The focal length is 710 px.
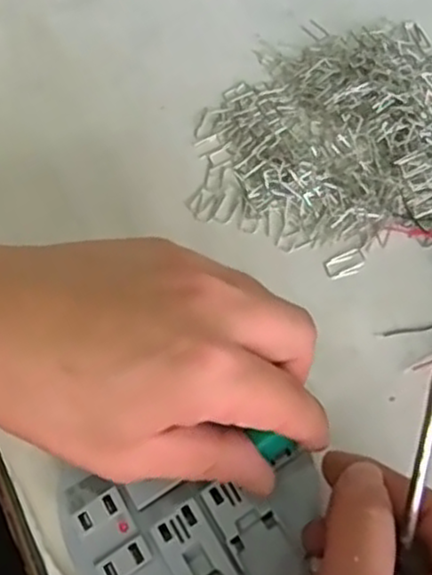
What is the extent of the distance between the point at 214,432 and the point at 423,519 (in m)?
0.080

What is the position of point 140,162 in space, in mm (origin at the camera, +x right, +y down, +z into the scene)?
(-39, -66, 366)

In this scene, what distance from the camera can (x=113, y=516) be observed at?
0.963 ft

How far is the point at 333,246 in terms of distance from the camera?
1.170ft

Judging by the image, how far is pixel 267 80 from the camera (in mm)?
386

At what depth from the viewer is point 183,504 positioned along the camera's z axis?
0.299m

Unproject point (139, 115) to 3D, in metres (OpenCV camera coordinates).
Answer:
(-0.042, -0.094, 0.374)

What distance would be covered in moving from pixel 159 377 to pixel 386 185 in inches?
7.34

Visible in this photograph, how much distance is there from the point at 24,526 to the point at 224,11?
0.287 m

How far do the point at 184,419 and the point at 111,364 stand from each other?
2.9cm

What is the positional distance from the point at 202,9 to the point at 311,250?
0.529ft

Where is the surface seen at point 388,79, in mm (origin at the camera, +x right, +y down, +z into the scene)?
(92, -111, 368)

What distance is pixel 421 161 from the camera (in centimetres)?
36.1

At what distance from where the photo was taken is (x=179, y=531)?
29.5cm

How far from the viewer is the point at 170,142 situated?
14.57 inches

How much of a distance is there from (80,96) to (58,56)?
30 millimetres

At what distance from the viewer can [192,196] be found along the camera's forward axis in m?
0.363

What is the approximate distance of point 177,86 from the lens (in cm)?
38.1
